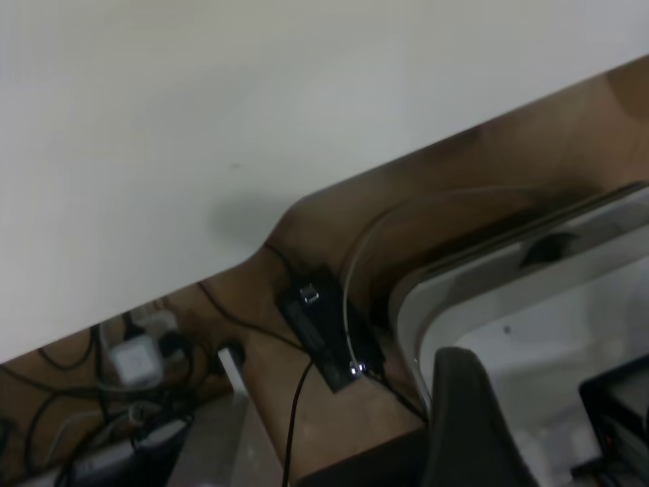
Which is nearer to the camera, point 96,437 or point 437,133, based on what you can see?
point 437,133

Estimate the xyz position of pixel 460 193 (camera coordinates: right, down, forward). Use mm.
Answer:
(237, -106, 1140)

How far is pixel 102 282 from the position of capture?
0.420m

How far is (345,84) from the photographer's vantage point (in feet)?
1.361

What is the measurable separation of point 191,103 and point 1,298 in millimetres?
181

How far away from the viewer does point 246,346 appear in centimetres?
113.2

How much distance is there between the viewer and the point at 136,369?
3.465 ft

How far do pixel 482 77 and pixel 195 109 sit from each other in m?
0.192

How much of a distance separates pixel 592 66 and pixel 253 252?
26.1 cm

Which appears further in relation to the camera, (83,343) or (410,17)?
(83,343)

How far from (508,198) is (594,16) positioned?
75.1cm

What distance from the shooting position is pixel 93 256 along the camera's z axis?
16.46 inches

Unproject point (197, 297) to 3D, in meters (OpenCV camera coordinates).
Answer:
(-0.240, 0.084, 1.114)

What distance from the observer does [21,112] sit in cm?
40.5

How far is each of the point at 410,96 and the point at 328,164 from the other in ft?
0.234

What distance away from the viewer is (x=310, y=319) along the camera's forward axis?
1100mm

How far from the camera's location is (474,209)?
114.9 cm

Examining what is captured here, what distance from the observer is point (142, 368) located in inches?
42.30

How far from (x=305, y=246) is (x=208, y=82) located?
2.393 ft

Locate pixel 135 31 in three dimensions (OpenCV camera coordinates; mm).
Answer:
(-126, -141, 404)

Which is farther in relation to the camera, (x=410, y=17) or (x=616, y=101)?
(x=616, y=101)
